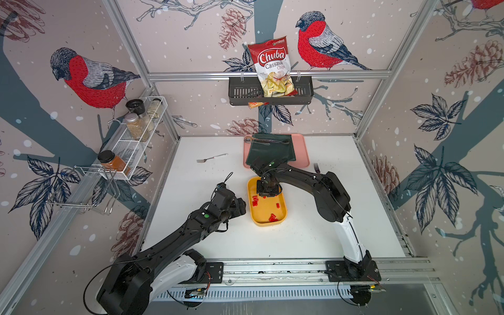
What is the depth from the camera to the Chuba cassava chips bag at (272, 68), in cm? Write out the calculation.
Actual size ≈ 24.9 cm
Edge pixels: (266, 40), (279, 96)
Size in pixels = sqrt((279 - 266)^2 + (96 - 40)^2) = 57 px
Focal length ≈ 190 px
Distance from the camera = focal length * actual size / size in pixels = 190 * 24.9 / 57 = 83.0 cm
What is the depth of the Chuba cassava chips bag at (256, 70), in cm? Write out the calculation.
Actual size ≈ 22.9 cm
Edge pixels: (247, 45), (264, 96)
Size in pixels = sqrt((264 - 247)^2 + (96 - 45)^2) = 54 px
Distance from the camera = focal length * actual size / size in pixels = 190 * 22.9 / 54 = 80.6 cm
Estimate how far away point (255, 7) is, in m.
0.77
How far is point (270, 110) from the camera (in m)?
1.16
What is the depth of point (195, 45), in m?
0.87
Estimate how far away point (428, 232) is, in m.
0.78
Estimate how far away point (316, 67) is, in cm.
96.4
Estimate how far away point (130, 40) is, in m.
0.81
